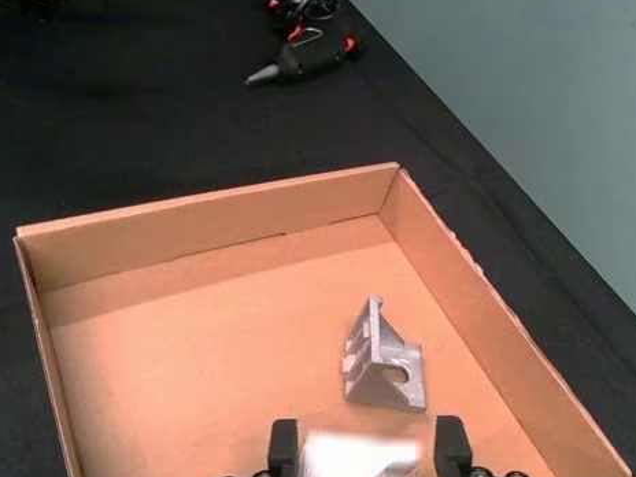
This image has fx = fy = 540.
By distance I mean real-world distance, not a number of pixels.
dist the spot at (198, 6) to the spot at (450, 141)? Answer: 234 millimeters
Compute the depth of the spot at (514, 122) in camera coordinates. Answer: 728 millimeters
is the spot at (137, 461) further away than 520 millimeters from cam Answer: No
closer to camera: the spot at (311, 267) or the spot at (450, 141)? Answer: The spot at (311, 267)
